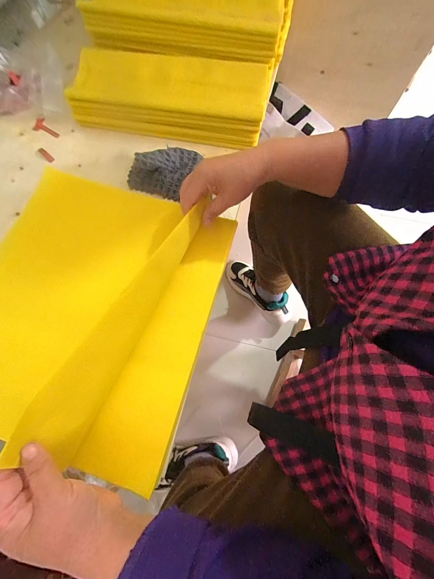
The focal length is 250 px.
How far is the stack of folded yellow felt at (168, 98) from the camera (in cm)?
49.2
